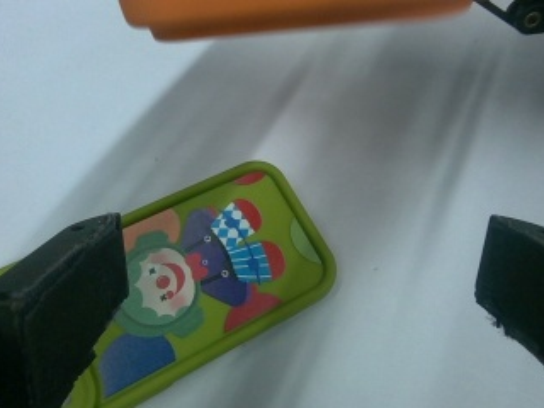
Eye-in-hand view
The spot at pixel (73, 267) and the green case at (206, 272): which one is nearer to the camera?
the spot at pixel (73, 267)

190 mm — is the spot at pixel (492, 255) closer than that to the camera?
yes

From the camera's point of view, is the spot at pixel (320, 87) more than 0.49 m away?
no

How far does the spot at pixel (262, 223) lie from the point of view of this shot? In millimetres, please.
175 mm

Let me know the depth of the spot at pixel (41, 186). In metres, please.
0.184 m

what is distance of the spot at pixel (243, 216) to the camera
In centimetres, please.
17.5 cm

